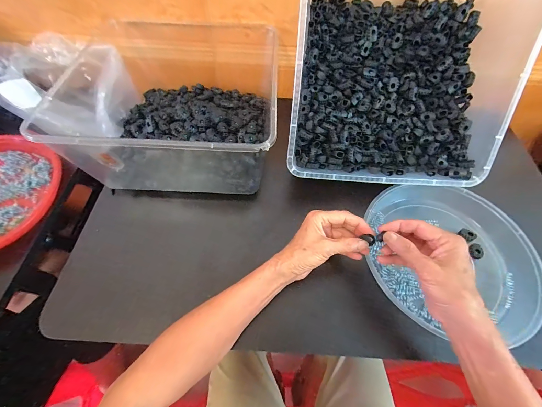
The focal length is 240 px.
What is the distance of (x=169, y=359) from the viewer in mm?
243

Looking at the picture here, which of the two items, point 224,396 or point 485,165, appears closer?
point 485,165

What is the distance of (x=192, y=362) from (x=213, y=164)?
255 mm

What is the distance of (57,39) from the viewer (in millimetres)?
452

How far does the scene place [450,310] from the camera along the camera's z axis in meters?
0.238

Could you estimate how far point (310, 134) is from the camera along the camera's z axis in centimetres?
36.5

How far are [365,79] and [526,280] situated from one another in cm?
37.1

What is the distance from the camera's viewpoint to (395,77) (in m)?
0.395

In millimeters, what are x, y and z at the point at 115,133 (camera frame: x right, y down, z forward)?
(-287, -130, 446)

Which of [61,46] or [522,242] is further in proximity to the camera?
[61,46]

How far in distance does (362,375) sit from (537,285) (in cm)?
30.6

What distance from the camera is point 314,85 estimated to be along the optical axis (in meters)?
0.382

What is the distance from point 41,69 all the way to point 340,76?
0.576 meters

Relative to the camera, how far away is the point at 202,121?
0.392 metres

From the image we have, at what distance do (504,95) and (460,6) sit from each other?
0.164 metres

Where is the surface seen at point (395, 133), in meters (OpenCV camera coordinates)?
(0.203, -0.115, 0.396)

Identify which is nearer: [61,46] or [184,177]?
[184,177]

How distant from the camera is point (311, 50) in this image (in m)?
0.374

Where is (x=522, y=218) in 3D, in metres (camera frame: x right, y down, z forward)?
(0.495, 0.029, 0.477)

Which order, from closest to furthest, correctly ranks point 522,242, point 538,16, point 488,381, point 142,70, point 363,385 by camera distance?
1. point 488,381
2. point 538,16
3. point 522,242
4. point 363,385
5. point 142,70

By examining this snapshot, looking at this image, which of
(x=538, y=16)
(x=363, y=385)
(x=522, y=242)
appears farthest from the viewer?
(x=363, y=385)

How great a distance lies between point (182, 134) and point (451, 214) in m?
0.457

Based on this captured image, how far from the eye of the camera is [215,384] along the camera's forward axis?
1.524 ft
